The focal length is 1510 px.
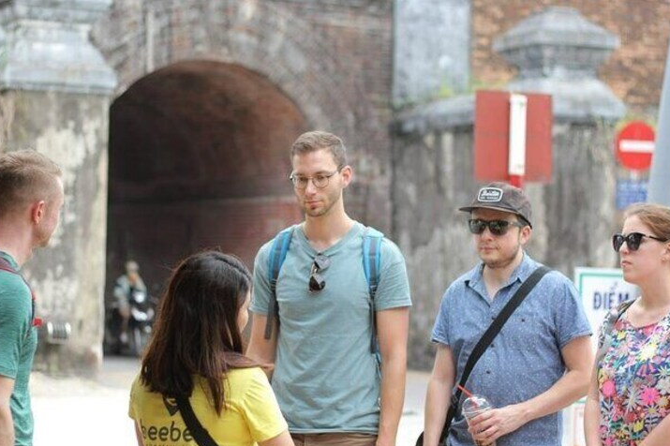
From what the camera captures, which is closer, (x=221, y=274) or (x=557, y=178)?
(x=221, y=274)

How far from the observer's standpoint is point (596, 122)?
1816cm

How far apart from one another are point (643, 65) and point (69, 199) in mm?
11896

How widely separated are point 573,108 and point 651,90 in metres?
7.30

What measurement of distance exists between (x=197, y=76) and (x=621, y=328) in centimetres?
1480

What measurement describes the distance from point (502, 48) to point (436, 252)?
8.80ft

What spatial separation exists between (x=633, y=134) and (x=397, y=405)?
10.9m

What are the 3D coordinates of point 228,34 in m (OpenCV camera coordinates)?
(-1.33, -2.36, 18.84)

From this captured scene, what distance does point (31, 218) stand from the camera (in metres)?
4.99

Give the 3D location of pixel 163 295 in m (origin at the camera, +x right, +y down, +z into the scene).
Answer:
(-0.55, 0.23, 4.84)

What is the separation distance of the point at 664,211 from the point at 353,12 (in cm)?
1460

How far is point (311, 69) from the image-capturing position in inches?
766

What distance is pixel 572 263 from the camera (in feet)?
59.9

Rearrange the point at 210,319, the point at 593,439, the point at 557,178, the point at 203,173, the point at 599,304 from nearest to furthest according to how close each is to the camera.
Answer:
the point at 210,319 < the point at 593,439 < the point at 599,304 < the point at 557,178 < the point at 203,173

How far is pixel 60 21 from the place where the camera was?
1627cm

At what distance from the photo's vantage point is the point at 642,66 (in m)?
24.8

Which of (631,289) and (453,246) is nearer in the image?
(631,289)

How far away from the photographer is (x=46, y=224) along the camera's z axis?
16.5 ft

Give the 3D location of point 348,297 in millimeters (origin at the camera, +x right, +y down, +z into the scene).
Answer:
(50, 284, 5757)

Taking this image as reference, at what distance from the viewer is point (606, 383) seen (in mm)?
5485

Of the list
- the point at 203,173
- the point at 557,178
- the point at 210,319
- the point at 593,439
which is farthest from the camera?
the point at 203,173

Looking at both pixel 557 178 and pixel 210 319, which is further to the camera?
pixel 557 178

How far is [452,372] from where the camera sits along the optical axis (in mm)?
5988
